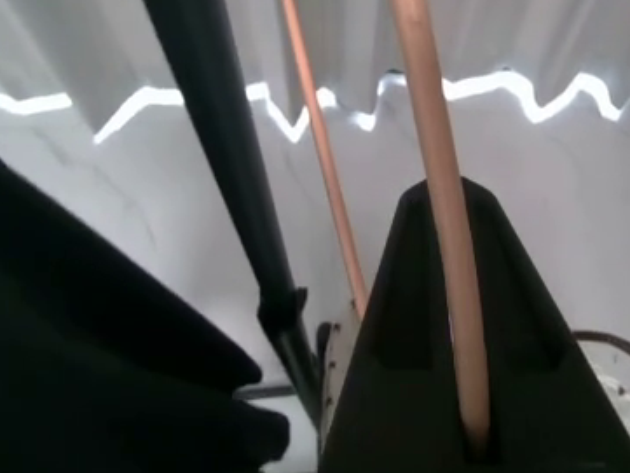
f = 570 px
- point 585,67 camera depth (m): 1.28
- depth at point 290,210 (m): 1.24
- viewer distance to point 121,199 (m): 1.26
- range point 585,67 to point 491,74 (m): 0.23
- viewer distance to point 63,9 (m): 1.08
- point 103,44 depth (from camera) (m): 1.17
